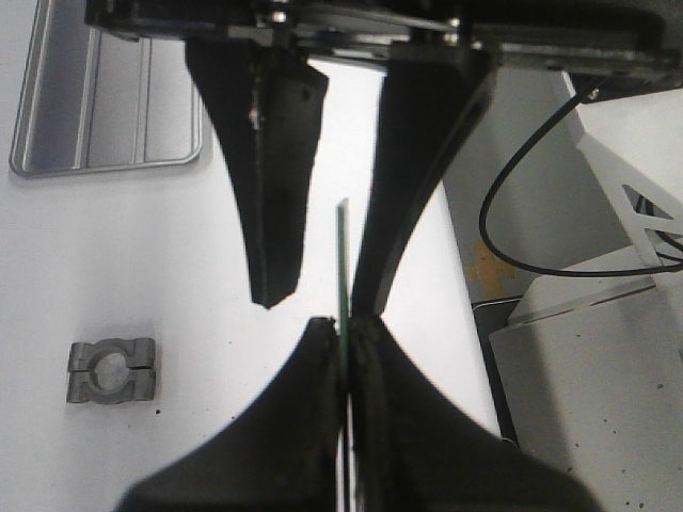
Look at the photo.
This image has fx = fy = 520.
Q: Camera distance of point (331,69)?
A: 44.2cm.
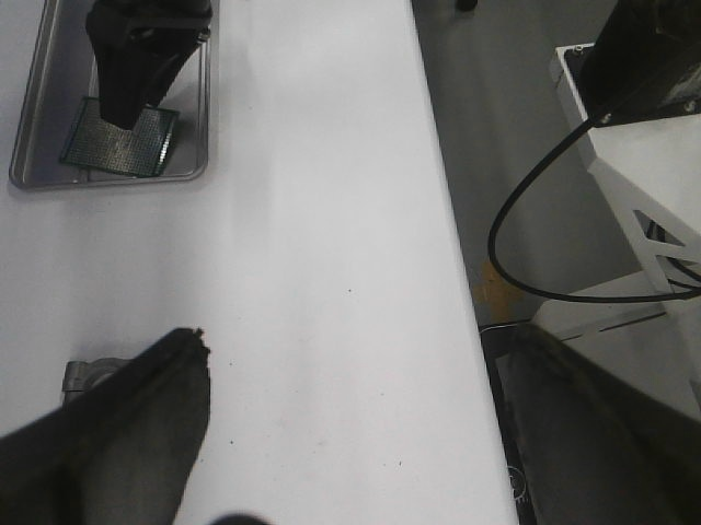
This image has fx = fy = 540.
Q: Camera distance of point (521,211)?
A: 124.8cm.
